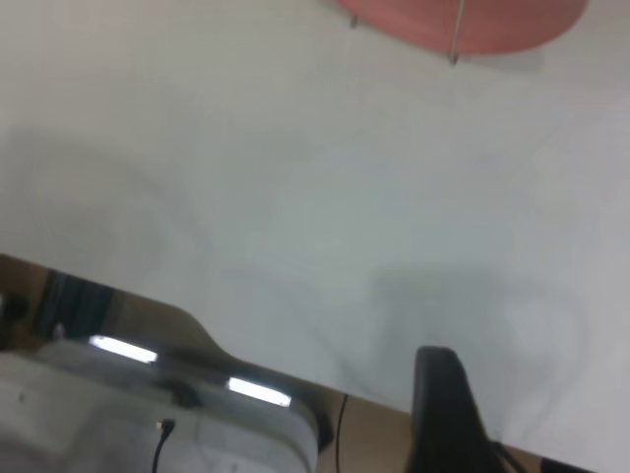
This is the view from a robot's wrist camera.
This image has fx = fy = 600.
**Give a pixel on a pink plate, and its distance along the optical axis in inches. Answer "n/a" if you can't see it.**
[467, 19], 18.1in

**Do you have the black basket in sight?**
no

